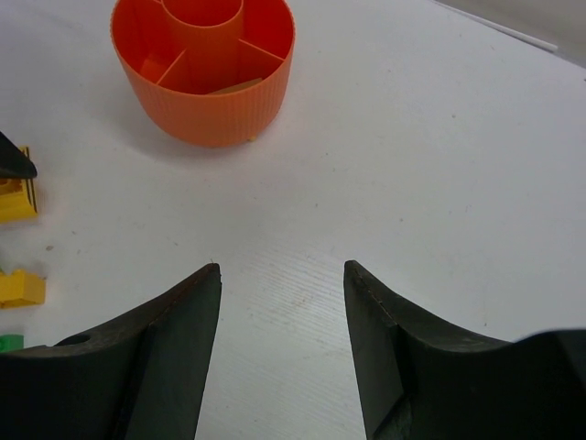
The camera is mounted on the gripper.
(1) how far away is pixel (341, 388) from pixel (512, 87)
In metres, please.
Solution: 0.414 m.
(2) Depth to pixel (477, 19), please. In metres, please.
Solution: 0.492 m.
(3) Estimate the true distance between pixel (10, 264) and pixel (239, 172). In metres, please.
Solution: 0.211 m.
